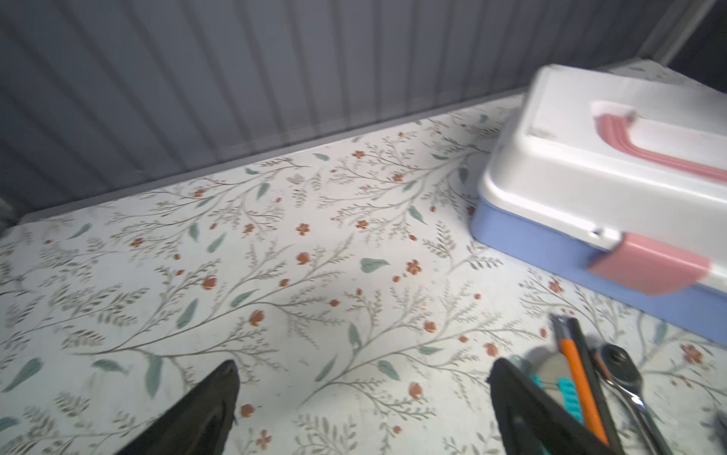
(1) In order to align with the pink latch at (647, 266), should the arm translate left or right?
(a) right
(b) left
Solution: a
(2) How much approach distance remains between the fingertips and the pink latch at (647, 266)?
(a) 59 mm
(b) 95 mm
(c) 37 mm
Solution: b
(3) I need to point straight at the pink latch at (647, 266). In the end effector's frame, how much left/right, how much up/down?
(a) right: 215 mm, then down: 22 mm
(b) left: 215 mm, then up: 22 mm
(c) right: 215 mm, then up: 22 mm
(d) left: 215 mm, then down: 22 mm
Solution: a
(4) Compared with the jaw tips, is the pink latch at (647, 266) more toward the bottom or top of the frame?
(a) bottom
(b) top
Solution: b
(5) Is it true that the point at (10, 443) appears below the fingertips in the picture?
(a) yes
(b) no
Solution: a
